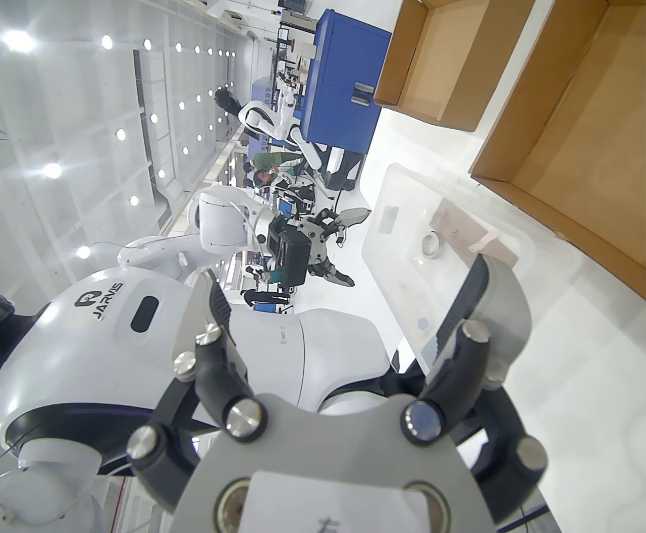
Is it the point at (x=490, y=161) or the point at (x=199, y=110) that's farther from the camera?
The point at (x=199, y=110).
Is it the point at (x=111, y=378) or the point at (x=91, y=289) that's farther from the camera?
The point at (x=91, y=289).
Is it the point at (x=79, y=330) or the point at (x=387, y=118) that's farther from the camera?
The point at (x=387, y=118).
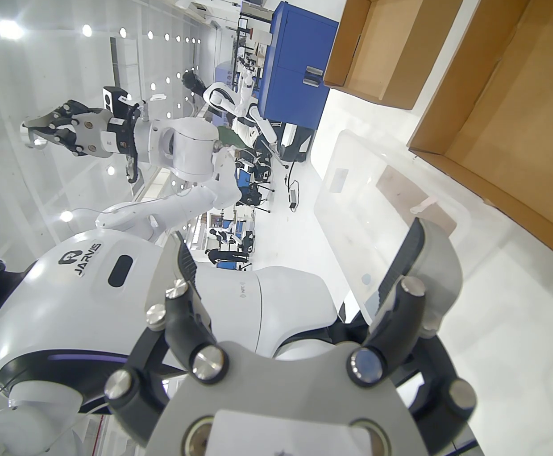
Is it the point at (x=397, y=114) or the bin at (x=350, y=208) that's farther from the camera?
The bin at (x=350, y=208).
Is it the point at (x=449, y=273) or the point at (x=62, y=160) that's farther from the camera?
The point at (x=62, y=160).
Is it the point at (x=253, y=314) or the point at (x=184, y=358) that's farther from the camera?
The point at (x=253, y=314).
